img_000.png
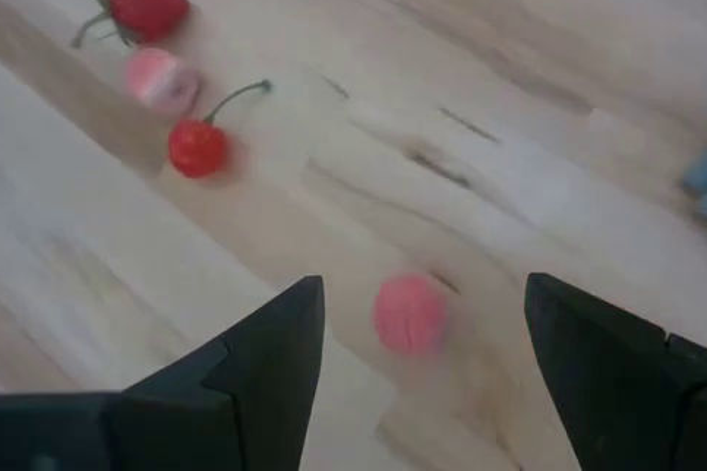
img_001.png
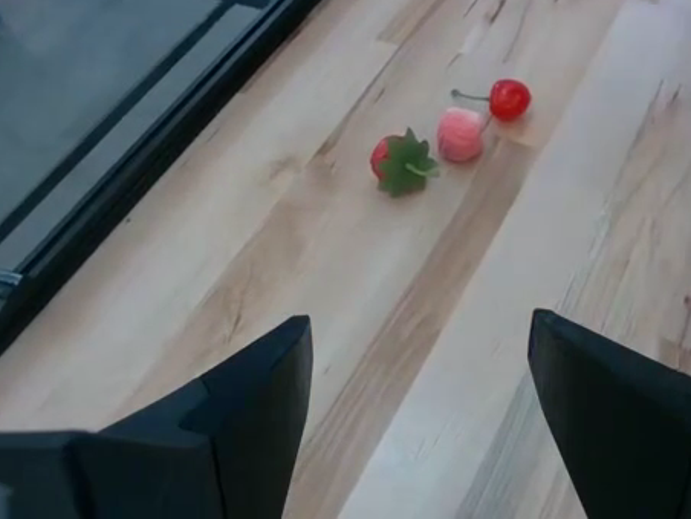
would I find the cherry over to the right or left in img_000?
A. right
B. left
B
